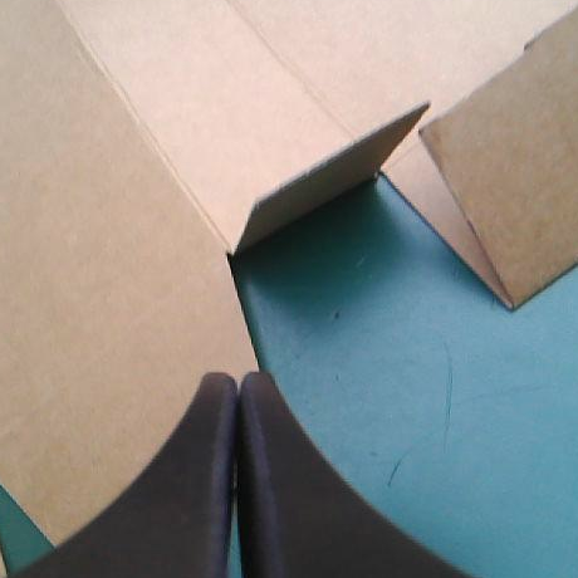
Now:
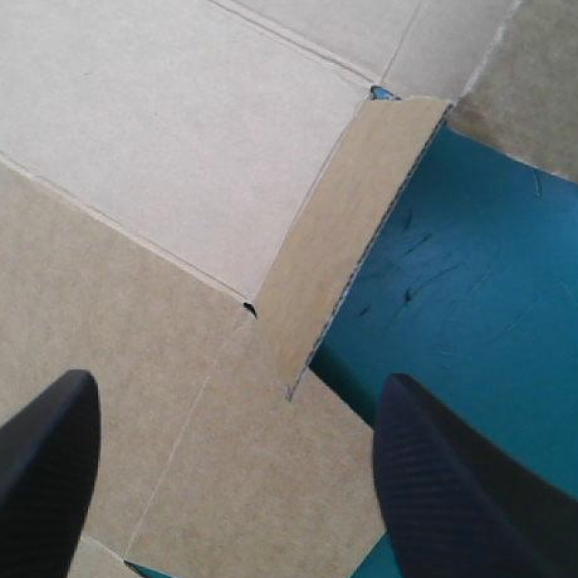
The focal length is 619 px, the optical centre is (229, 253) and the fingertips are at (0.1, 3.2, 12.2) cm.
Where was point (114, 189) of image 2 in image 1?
[186, 150]
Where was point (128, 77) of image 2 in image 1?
[236, 101]
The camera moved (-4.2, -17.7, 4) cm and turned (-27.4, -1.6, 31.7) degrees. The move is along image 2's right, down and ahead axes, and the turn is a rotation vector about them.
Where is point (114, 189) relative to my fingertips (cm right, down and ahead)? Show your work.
Same point in image 1: (186, 150)
Lens distortion: small
Corrected for the turn = (186, 150) rotated by (27.4, 1.6, -31.7) degrees = (46, -145)
Shift in y = -145 - 189 = -334 px
Pixels from centre = -145 - 253 = -398 px
Depth = (focal length · move down - pixels from centre · move ahead) / shift = (619 · (-17.7) - (-398) · 4) / (-334) = (-10956.3 - (-1592)) / (-334) = -9364.3 / (-334) = 28.0 cm
Right of the camera = (x - centre x) · depth / focal length = (114 - 229) · 28.0 / 619 = -5.2 cm
Down from the camera = (y - centre y) · depth / focal length = (189 - 253) · 28.0 / 619 = -2.9 cm
From the fingertips = (right, down, depth) - fingertips = (-5.2, -2.9, 28.0) - (0.1, 3.2, 12.2) = (-5.3, -6.1, 15.8) cm
Between the fingers? no
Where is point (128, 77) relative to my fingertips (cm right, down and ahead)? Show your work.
Same point in image 1: (236, 101)
Lens distortion: small
Corrected for the turn = (236, 101) rotated by (27.4, 1.6, -31.7) degrees = (58, -247)
Shift in y = -247 - 77 = -324 px
Pixels from centre = -247 - 253 = -500 px
Depth = (focal length · move down - pixels from centre · move ahead) / shift = (619 · (-17.7) - (-500) · 4) / (-324) = (-10956.3 - (-2000)) / (-324) = -8956.3 / (-324) = 27.6 cm
Right of the camera = (x - centre x) · depth / focal length = (128 - 229) · 27.6 / 619 = -4.5 cm
Down from the camera = (y - centre y) · depth / focal length = (77 - 253) · 27.6 / 619 = -7.8 cm
From the fingertips = (right, down, depth) - fingertips = (-4.5, -7.8, 27.6) - (0.1, 3.2, 12.2) = (-4.6, -11.0, 15.4) cm
Between the fingers? no
